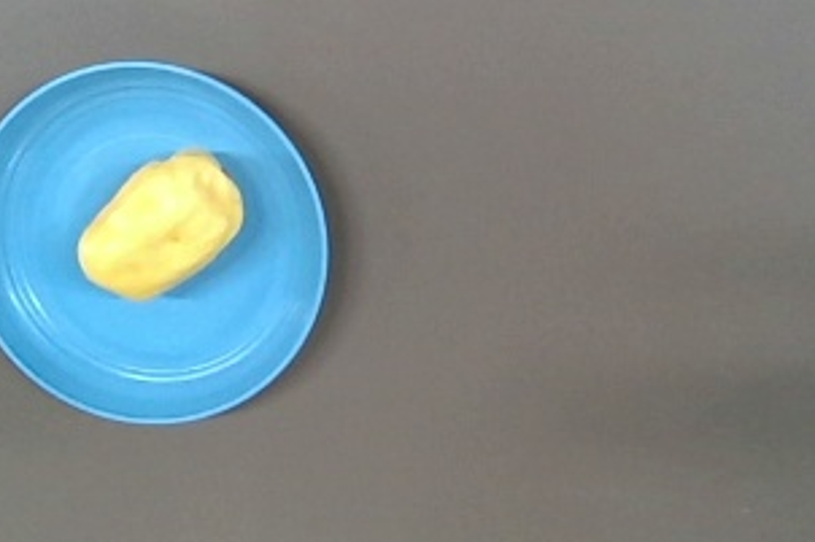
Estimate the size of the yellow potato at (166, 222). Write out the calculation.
Physical span: about 8.5 cm
Edges: (102, 287), (220, 169)
Apparent span = sqrt((220 - 102)^2 + (287 - 169)^2) = 167 px
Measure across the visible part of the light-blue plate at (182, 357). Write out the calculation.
Physical span: about 19.9 cm
Edges: (145, 63), (145, 422)
Apparent span = 422 - 63 = 359 px
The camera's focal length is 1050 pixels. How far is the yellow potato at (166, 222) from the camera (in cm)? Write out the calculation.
Distance from the camera = focal length * physical span / apparent span = 1050 * 8.5 / 167 = 53.4 cm
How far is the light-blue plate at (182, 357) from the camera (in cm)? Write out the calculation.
Distance from the camera = focal length * physical span / apparent span = 1050 * 19.9 / 359 = 58.2 cm
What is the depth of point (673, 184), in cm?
55.7
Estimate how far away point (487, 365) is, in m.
0.581
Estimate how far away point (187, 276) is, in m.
0.540
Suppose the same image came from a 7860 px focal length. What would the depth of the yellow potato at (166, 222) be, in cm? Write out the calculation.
Distance from the camera = focal length * physical span / apparent span = 7860 * 8.5 / 167 = 400.1 cm
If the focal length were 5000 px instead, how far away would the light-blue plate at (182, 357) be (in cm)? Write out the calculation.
Distance from the camera = focal length * physical span / apparent span = 5000 * 19.9 / 359 = 277.2 cm
